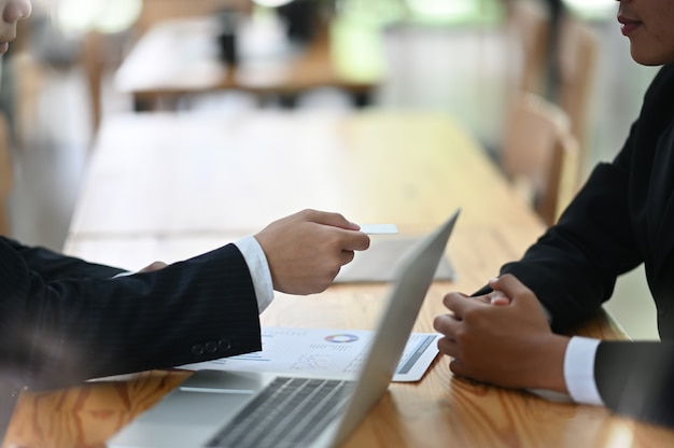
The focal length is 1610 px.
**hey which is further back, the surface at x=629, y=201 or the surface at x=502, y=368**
the surface at x=629, y=201

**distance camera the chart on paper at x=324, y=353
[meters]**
1.7 metres

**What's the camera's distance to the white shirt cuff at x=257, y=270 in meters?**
1.6 metres

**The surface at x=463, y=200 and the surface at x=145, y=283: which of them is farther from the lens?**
the surface at x=463, y=200

